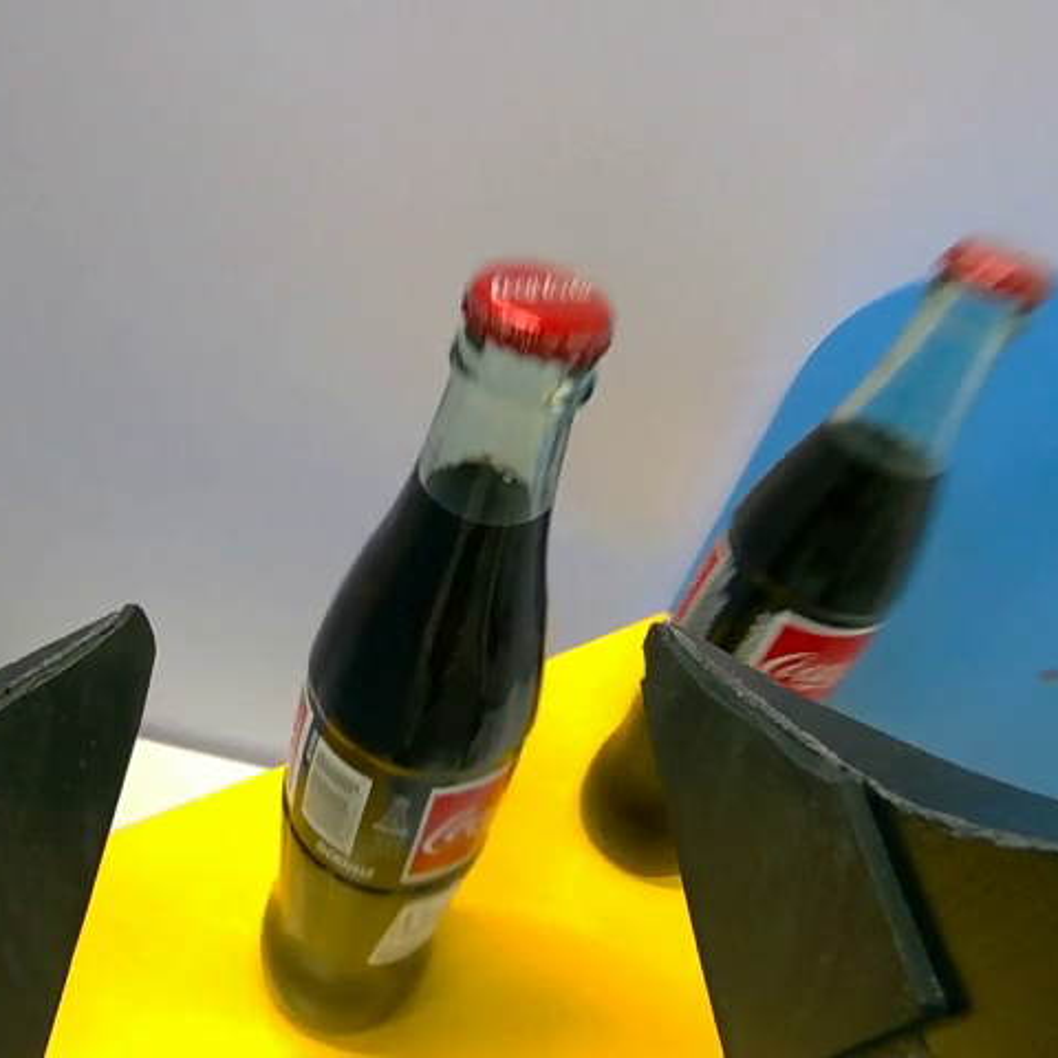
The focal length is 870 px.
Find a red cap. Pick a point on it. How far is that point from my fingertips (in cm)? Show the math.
Where the fingertips would meet: at (394, 637), depth ≈ 14.9 cm
Red cap: at (543, 309), depth ≈ 15.0 cm
Ahead = object depth - fingertip depth = 15.0 - 14.9 = 0.1 cm
Right of the fingertips ≈ 2.6 cm
Down from the fingertips ≈ -5.7 cm
Straight-line distance = √(ahead² + right² + down²) = √(0.1² + 2.6² + (-5.7)²) = 6.3 cm
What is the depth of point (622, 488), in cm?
51.3
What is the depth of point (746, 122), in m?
0.38
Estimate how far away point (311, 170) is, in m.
0.42
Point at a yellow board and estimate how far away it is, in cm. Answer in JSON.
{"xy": [560, 957], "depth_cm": 35.5}
